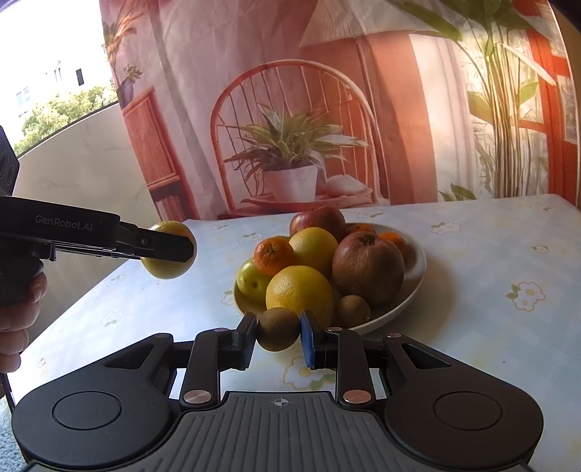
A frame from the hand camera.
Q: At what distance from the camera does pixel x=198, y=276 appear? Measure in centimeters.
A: 39.3 cm.
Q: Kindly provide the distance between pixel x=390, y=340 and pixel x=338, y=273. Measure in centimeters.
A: 14.7 cm.
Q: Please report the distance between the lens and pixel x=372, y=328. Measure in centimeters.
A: 19.2 cm.
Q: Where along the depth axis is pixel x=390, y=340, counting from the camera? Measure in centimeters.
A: 8.4 cm.
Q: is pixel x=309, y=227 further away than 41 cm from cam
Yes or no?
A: No.
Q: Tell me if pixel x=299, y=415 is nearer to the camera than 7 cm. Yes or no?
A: Yes.
